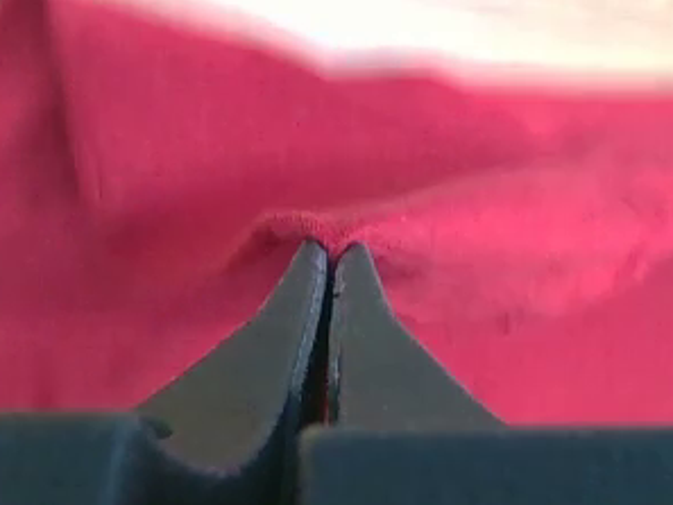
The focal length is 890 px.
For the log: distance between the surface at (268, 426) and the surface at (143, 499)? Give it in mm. About 36 millimetres.
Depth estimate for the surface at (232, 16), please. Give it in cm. Approximately 32.7 centimetres.
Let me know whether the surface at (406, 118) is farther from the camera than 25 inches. no
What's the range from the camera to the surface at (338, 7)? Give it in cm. I'd estimate 35.0 centimetres.
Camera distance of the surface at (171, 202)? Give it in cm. Roughly 31.4 centimetres from the viewpoint.
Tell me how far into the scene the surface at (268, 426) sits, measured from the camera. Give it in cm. It's about 7.7 centimetres away.
